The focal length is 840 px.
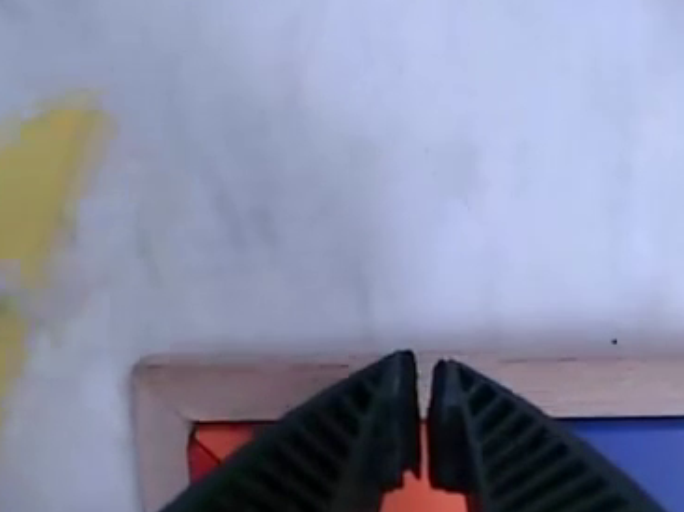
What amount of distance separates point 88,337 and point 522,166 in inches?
3.28

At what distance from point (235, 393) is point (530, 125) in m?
0.067

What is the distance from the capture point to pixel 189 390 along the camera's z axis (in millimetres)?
149

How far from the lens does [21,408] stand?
16.4 centimetres

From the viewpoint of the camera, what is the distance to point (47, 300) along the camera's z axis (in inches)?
6.23

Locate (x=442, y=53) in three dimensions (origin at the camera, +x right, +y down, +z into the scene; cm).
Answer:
(1.6, -3.3, 13.6)

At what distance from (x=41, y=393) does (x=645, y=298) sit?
110 mm

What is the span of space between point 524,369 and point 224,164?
61 mm

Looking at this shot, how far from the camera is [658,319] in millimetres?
138

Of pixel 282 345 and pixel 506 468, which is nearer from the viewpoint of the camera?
pixel 506 468

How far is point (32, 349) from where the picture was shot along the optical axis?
0.161 metres

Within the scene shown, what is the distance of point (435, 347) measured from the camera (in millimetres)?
146

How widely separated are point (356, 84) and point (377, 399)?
5.3cm

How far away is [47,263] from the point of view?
6.17 inches

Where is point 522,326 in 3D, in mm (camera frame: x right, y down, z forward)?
(31, 12, 142)

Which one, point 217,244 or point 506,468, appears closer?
point 506,468

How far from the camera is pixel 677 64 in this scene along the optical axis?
0.425 ft

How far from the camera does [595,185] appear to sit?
0.135 m

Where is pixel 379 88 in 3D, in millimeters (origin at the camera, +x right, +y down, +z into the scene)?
(6, -28, 139)

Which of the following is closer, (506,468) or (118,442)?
(506,468)

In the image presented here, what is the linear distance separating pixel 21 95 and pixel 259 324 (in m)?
0.056
